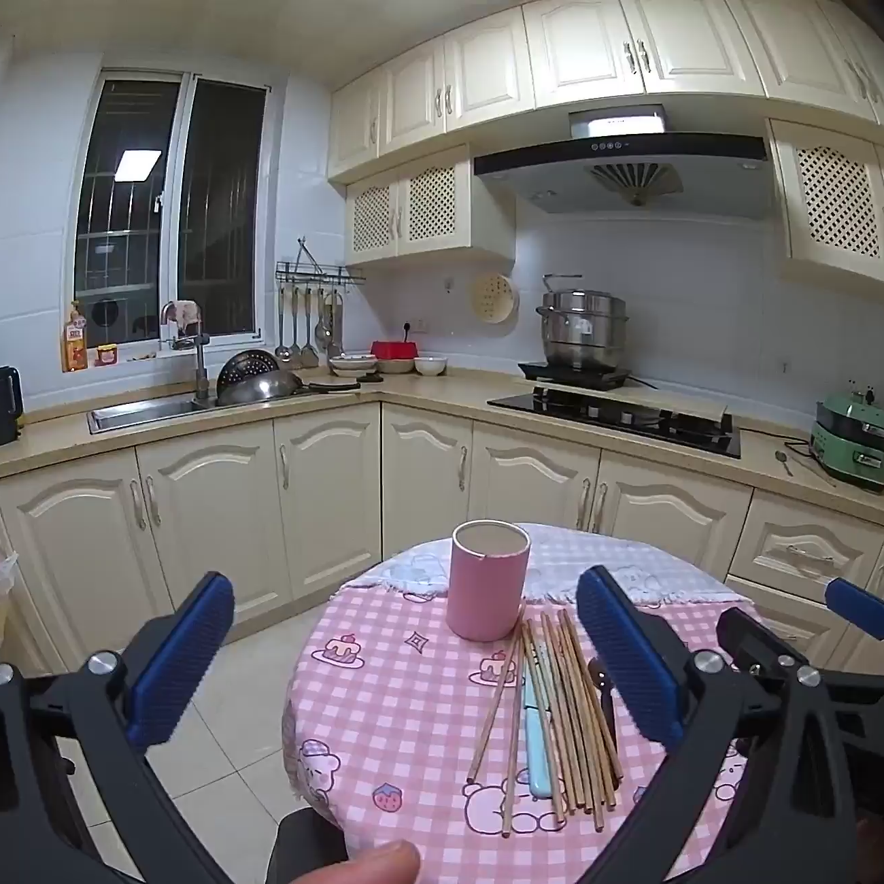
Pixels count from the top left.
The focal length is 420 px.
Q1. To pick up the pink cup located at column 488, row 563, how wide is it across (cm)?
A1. 7.5 centimetres.

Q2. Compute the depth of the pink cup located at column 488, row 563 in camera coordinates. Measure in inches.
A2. 15.0 inches.

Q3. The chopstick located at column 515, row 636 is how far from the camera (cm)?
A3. 40.9 centimetres.

